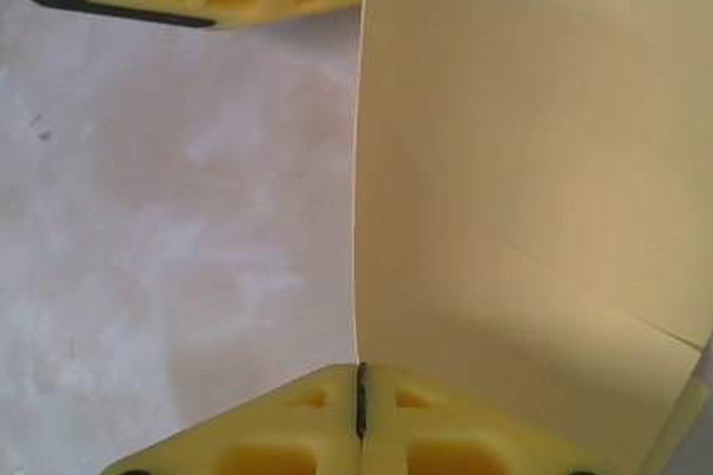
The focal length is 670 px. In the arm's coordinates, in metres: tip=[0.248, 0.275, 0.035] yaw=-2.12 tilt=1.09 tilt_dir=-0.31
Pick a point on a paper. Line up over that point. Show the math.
Paper: pixel (614, 26)
Spot straight below the gripper: (425, 435)
Offset right in the picture ≈ 0.046 m
Offset up in the picture ≈ 0.073 m
Picture right, in the arm's axes = (cos(yaw), sin(yaw)) = (cos(-2.12), sin(-2.12)) = (-0.522, -0.853)
Picture up, in the arm's axes = (-sin(yaw), cos(yaw)) = (0.853, -0.522)
Move = offset right × picture right + offset up × picture up = 0.046 × (-0.522, -0.853) + 0.073 × (0.853, -0.522) = (0.038, -0.077) m
Goal = tip + move = (0.248, 0.275) + (0.038, -0.077) = (0.286, 0.198) m
Length of the move = √(0.038² + (-0.077)²) = 0.086 m
Already lined up (within 0.02 m)? 0.086 ≥ 0.02, so no
